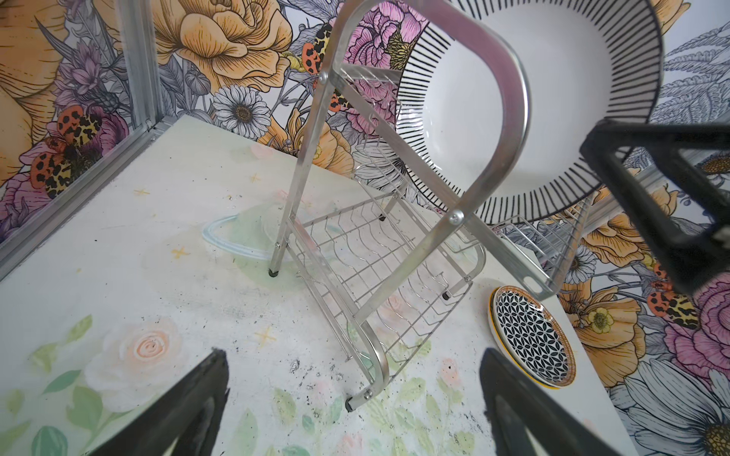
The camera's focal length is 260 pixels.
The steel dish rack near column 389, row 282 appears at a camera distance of 0.233 m.
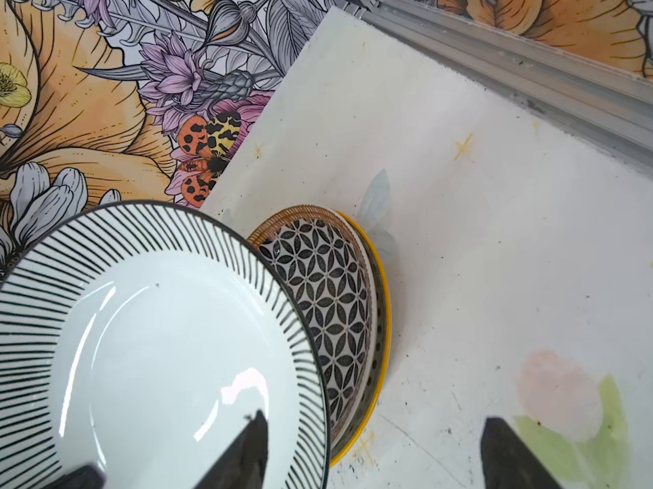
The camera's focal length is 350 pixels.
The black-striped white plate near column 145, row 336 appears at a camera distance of 0.200 m.
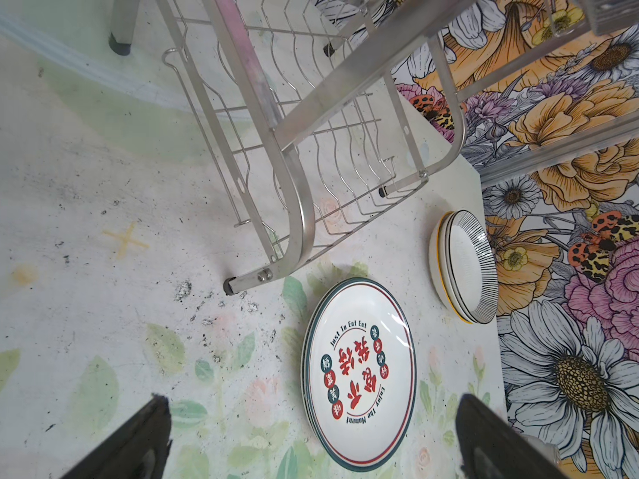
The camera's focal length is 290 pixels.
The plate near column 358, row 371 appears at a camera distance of 0.358 m.
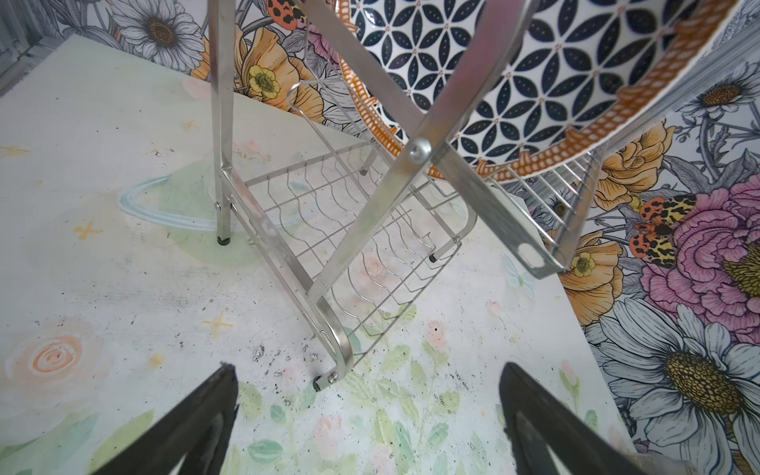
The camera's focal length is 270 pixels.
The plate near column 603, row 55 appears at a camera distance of 0.135 m.
